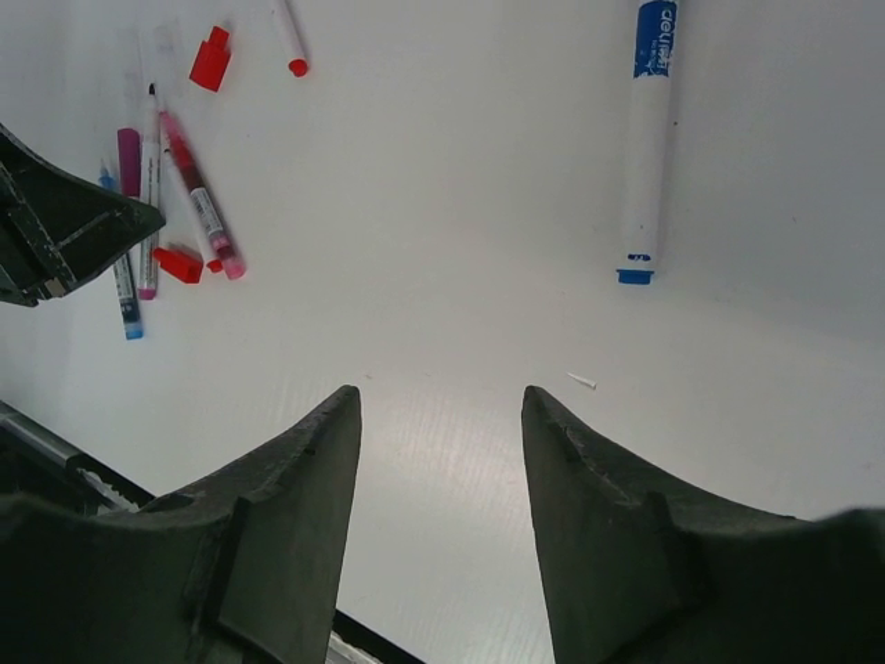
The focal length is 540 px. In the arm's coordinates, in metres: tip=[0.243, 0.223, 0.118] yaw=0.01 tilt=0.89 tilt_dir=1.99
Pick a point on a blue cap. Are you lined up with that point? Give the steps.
Blue cap: at (638, 277)
Going straight down, the gripper lands at: (545, 346)
Error right in the image ≈ 0.040 m
Error up in the image ≈ 0.032 m
Image right, in the arm's axes = (cos(yaw), sin(yaw)) = (cos(0.01), sin(0.01)) = (1.000, 0.010)
Image up, in the arm's axes = (-sin(yaw), cos(yaw)) = (-0.010, 1.000)
Move = error right · image right + error up · image up = 0.040 · (1.000, 0.010) + 0.032 · (-0.010, 1.000) = (0.040, 0.032) m
New position = tip + move = (0.243, 0.223) + (0.040, 0.032) = (0.283, 0.255) m
Distance to move = √(0.040² + 0.032²) = 0.051 m
Lined up (within 0.02 m)? 0.051 ≥ 0.02, so no
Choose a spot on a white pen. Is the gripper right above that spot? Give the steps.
White pen: at (152, 114)
Going straight down, the gripper lands at: (545, 346)
Error right in the image ≈ -0.256 m
Error up in the image ≈ 0.135 m
Image right, in the arm's axes = (cos(yaw), sin(yaw)) = (cos(0.01), sin(0.01)) = (1.000, 0.010)
Image up, in the arm's axes = (-sin(yaw), cos(yaw)) = (-0.010, 1.000)
Move = error right · image right + error up · image up = -0.256 · (1.000, 0.010) + 0.135 · (-0.010, 1.000) = (-0.257, 0.132) m
New position = tip + move = (0.243, 0.223) + (-0.257, 0.132) = (-0.014, 0.355) m
Distance to move = √((-0.257)² + 0.132²) = 0.289 m
Lined up (within 0.02 m)? 0.289 ≥ 0.02, so no
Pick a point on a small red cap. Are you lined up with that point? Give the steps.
Small red cap: at (213, 56)
Going straight down, the gripper lands at: (545, 346)
Error right in the image ≈ -0.193 m
Error up in the image ≈ 0.157 m
Image right, in the arm's axes = (cos(yaw), sin(yaw)) = (cos(0.01), sin(0.01)) = (1.000, 0.010)
Image up, in the arm's axes = (-sin(yaw), cos(yaw)) = (-0.010, 1.000)
Move = error right · image right + error up · image up = -0.193 · (1.000, 0.010) + 0.157 · (-0.010, 1.000) = (-0.195, 0.155) m
New position = tip + move = (0.243, 0.223) + (-0.195, 0.155) = (0.048, 0.378) m
Distance to move = √((-0.195)² + 0.155²) = 0.249 m
Lined up (within 0.02 m)? 0.249 ≥ 0.02, so no
